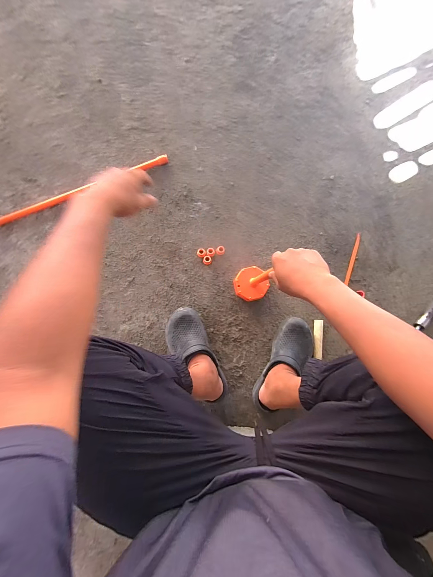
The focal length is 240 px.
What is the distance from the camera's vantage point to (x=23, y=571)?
0.441 feet

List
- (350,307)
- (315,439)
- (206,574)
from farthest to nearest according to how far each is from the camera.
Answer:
1. (315,439)
2. (350,307)
3. (206,574)

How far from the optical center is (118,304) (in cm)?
75.9

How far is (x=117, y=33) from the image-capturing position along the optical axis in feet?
2.751

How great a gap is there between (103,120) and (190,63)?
1.184 feet

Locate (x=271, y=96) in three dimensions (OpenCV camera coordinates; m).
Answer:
(0.190, -0.657, 0.824)

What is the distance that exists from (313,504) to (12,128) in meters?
1.248

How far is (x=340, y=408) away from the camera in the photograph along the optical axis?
39.4cm

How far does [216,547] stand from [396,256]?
874 millimetres

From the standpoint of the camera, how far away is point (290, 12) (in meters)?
0.841

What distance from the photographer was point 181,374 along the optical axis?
0.502 meters

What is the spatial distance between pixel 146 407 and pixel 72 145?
886mm

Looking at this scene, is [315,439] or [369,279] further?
[369,279]

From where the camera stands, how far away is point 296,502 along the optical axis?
0.935ft

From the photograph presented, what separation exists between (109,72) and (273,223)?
763mm

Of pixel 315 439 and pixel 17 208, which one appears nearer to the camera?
pixel 315 439

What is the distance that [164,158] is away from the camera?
0.775 meters

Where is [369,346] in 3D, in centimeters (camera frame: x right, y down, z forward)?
(18.7, 7.1, 29.5)

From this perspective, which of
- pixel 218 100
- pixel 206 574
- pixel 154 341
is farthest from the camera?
pixel 218 100

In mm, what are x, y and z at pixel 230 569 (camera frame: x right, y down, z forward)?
(12, 244, 209)

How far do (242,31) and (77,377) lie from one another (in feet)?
3.874

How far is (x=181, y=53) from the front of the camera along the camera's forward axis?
0.827 meters

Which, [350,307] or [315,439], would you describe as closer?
[350,307]
